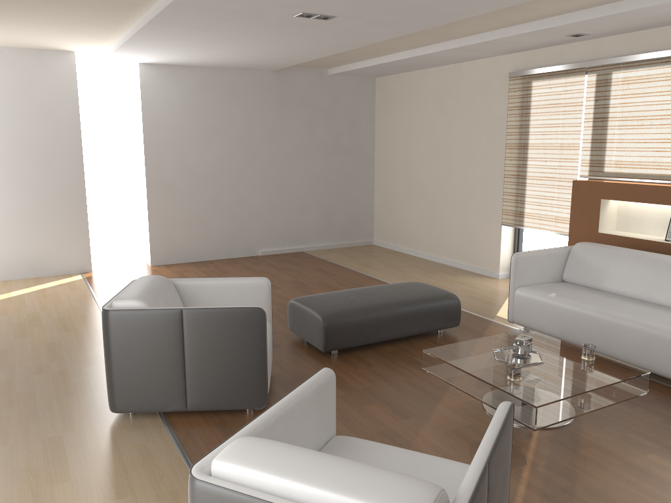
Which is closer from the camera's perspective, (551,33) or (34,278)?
(551,33)

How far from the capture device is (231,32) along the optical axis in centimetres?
509

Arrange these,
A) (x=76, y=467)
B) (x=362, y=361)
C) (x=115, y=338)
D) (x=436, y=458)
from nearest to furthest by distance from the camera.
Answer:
(x=436, y=458)
(x=76, y=467)
(x=115, y=338)
(x=362, y=361)

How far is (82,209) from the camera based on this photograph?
22.9ft

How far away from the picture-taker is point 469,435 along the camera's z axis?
10.3 ft

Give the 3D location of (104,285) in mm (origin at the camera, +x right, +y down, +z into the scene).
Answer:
(-2561, 381, 6444)

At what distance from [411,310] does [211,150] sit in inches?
165

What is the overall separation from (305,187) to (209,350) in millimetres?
5323

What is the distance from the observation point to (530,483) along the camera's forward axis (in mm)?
2700

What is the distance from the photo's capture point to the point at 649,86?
498 cm

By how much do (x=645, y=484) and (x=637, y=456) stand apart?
0.26 m

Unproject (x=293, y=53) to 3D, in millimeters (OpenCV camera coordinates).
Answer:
(-457, -2142, 6281)

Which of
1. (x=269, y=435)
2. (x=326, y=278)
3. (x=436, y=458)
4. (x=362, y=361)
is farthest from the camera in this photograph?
(x=326, y=278)

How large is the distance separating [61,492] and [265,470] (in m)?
1.60

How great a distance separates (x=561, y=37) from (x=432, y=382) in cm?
350

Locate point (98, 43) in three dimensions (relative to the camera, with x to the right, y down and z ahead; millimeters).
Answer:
(-2502, -2198, 6139)

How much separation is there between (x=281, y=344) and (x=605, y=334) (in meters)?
2.38

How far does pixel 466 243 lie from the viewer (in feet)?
23.7

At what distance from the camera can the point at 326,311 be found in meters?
4.29

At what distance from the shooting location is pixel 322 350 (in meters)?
4.24

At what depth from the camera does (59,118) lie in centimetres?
670

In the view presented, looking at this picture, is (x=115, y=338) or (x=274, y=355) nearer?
(x=115, y=338)
